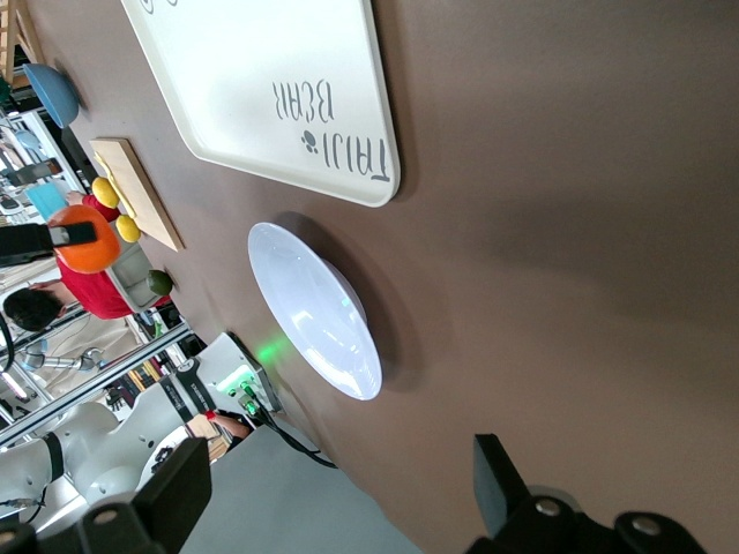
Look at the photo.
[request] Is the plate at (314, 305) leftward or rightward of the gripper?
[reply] For the plate at (314, 305), it's left.
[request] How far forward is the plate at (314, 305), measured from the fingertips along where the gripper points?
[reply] 35.7 cm more.
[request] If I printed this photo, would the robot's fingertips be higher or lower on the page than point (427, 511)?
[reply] In the photo, the robot's fingertips appear higher than point (427, 511).
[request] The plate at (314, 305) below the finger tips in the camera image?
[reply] No.
